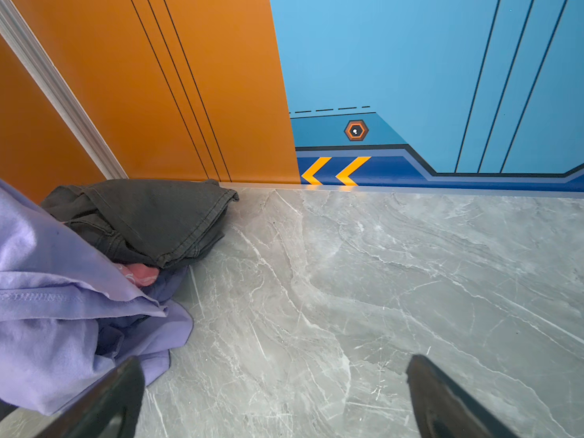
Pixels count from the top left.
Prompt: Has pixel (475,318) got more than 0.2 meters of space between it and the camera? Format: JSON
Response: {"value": true}

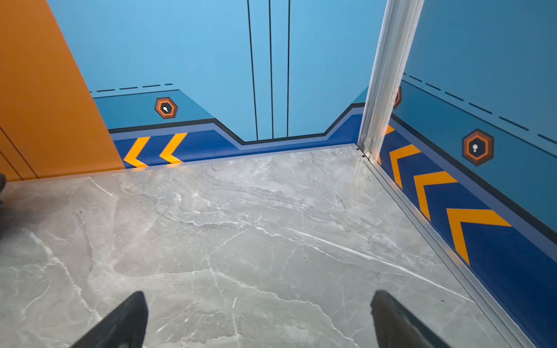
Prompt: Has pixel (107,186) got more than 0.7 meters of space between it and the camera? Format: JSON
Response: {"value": false}

